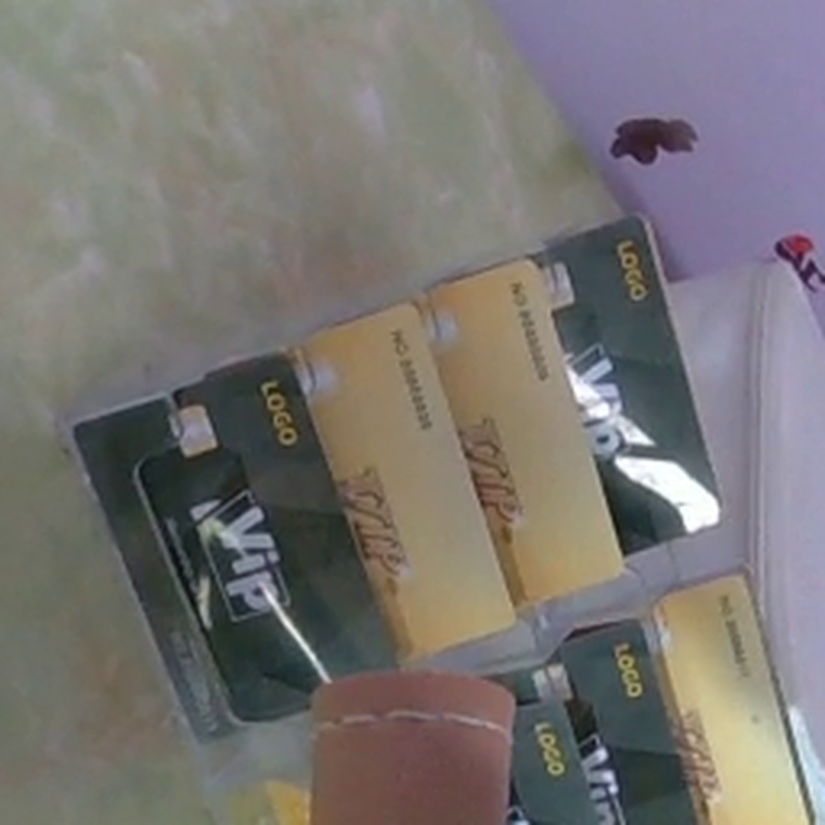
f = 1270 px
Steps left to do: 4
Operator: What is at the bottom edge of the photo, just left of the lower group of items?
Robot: It is a reddish-brown, rounded object with a pale line across it, possibly a gripper finger.
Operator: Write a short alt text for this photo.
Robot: Dark green and gold VIP cards in clear plastic sleeves lie on a mottled pale green surface.
Operator: How wide must the gripper open to fit around the credit cards at (417,472)? Don't use digits.
Robot: Three centimetres
Operator: What's the physical length of the credit cards at (417,472)? Don't use digits.
Robot: Eight centimetres
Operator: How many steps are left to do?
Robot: 4 steps
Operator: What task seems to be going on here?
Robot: Something seems to be handling or sorting cards in a clear holder, though a single frame doesn't show exactly what.
